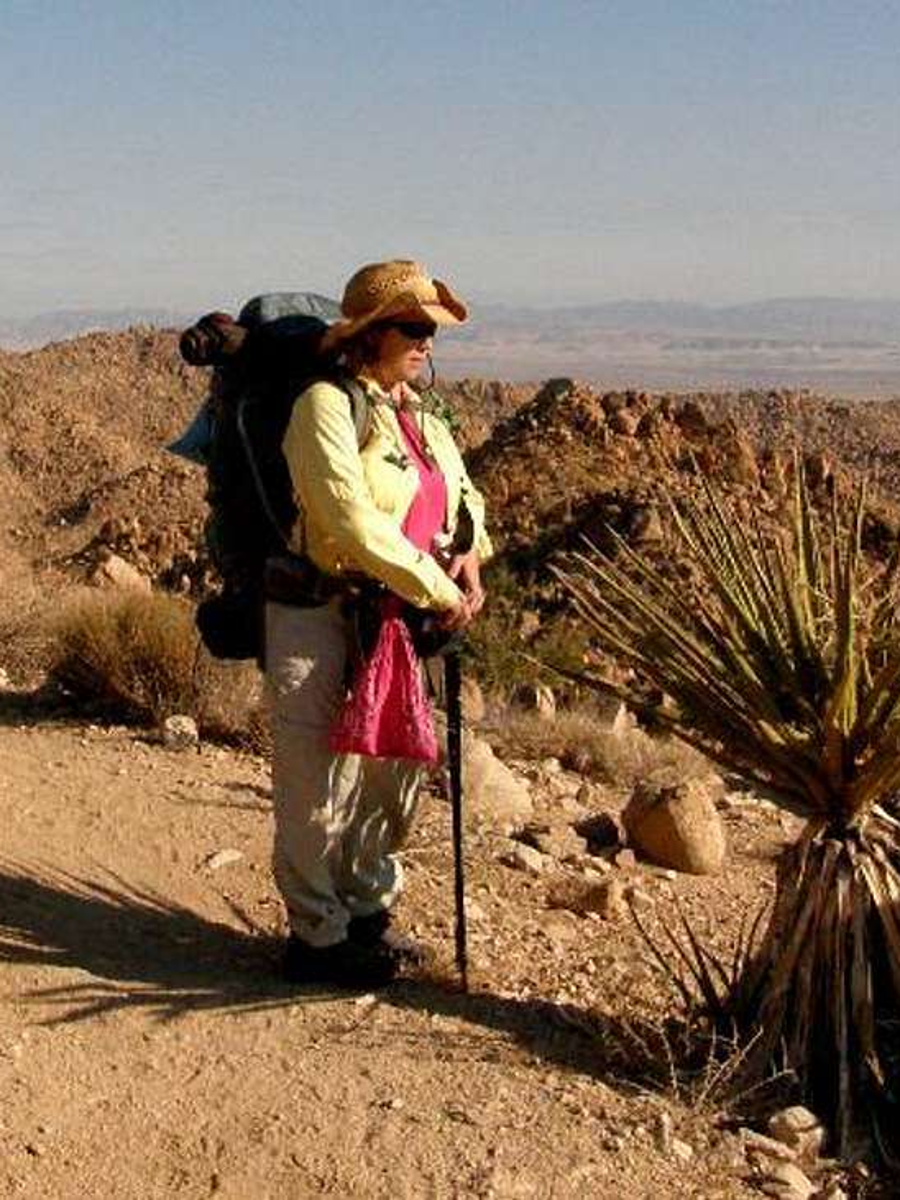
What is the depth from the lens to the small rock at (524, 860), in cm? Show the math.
Opposite edges: (504, 850), (547, 869)
Physical span across the view ≈ 17.5 cm
Apparent span = √((547 − 504)² + (869 − 850)²) = 47 px
Focal length ≈ 1770 px
Distance = focal length × physical span / apparent span = 1770 × 17.5 / 47 = 659.0 cm
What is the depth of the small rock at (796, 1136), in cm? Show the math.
Opposite edges: (770, 1116), (821, 1151)
Physical span across the view ≈ 14.5 cm
Apparent span = √((821 − 770)² + (1151 − 1116)²) = 62 px
Distance = focal length × physical span / apparent span = 1770 × 14.5 / 62 = 414.0 cm
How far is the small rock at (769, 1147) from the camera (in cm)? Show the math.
Opposite edges: (740, 1138), (800, 1159)
Physical span across the view ≈ 14.7 cm
Apparent span = √((800 − 740)² + (1159 − 1138)²) = 64 px
Distance = focal length × physical span / apparent span = 1770 × 14.7 / 64 = 406.5 cm
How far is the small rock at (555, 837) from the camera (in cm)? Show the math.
Opposite edges: (525, 824), (585, 852)
Physical span across the view ≈ 25.9 cm
Apparent span = √((585 − 525)² + (852 − 824)²) = 66 px
Distance = focal length × physical span / apparent span = 1770 × 25.9 / 66 = 694.6 cm
